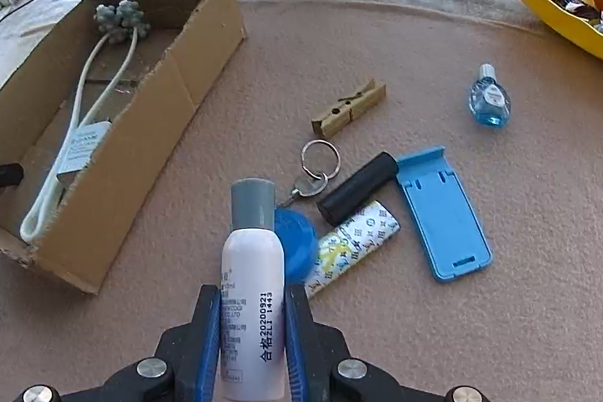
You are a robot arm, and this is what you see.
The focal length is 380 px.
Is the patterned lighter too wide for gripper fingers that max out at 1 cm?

Yes.

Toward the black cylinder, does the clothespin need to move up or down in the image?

Down.

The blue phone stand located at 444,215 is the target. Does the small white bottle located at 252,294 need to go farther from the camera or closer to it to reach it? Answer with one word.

Farther.

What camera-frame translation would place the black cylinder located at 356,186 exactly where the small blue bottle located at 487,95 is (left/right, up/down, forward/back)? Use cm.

9.8 cm right, then 6.2 cm up, then 0.5 cm forward.

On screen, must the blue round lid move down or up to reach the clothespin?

Up.

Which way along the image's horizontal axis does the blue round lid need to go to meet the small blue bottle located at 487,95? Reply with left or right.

Right.

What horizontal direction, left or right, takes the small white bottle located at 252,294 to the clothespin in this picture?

Right.

